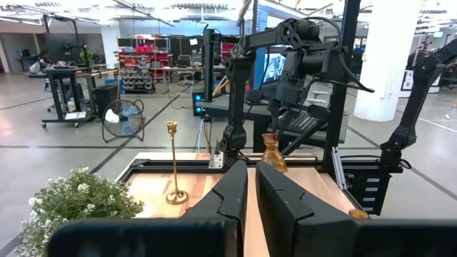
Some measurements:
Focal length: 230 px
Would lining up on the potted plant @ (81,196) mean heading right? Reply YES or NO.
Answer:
NO
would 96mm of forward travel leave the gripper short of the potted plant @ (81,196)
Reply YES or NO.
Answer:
YES
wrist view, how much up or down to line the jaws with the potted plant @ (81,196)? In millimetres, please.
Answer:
down by 157mm
